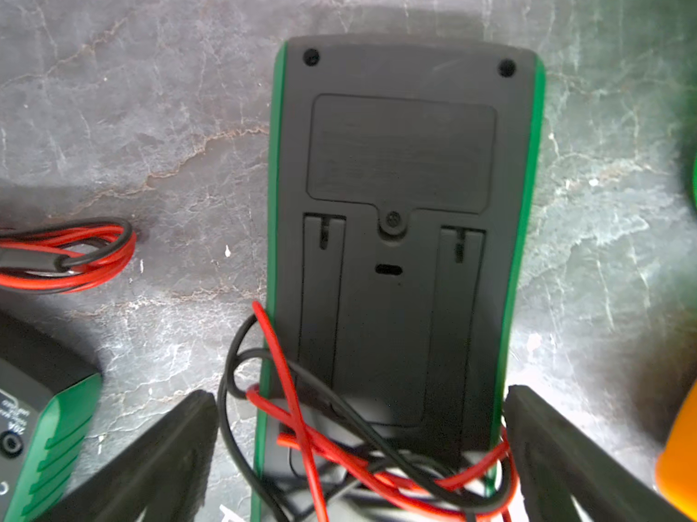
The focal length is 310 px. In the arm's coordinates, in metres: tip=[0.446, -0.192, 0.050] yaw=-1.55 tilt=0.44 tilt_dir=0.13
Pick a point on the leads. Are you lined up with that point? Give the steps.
Leads: at (350, 471)
Going straight down, the gripper lands at: (360, 409)
Error right in the image ≈ -0.002 m
Error up in the image ≈ -0.015 m
Image right, in the arm's axes = (cos(yaw), sin(yaw)) = (cos(-1.55), sin(-1.55)) = (0.021, -1.000)
Image up, in the arm's axes = (-sin(yaw), cos(yaw)) = (1.000, 0.021)
Move = error right × image right + error up × image up = -0.002 × (0.021, -1.000) + (-0.015) × (1.000, 0.021) = (-0.015, 0.002) m
Target = tip + move = (0.446, -0.192) + (-0.015, 0.002) = (0.431, -0.190) m
Length of the move = √((-0.015)² + 0.002²) = 0.015 m
Lined up (within 0.02 m)? 0.015 < 0.02, so yes
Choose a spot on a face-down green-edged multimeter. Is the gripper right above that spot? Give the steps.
Face-down green-edged multimeter: at (402, 209)
Going straight down, the gripper lands at: (360, 409)
Error right in the image ≈ 0.013 m
Error up in the image ≈ 0.058 m
Image right, in the arm's axes = (cos(yaw), sin(yaw)) = (cos(-1.55), sin(-1.55)) = (0.021, -1.000)
Image up, in the arm's axes = (-sin(yaw), cos(yaw)) = (1.000, 0.021)
Move = error right × image right + error up × image up = 0.013 × (0.021, -1.000) + 0.058 × (1.000, 0.021) = (0.058, -0.012) m
Target = tip + move = (0.446, -0.192) + (0.058, -0.012) = (0.504, -0.204) m
Length of the move = √(0.058² + (-0.012)²) = 0.059 m
Lined up (within 0.02 m)? 0.059 ≥ 0.02, so no
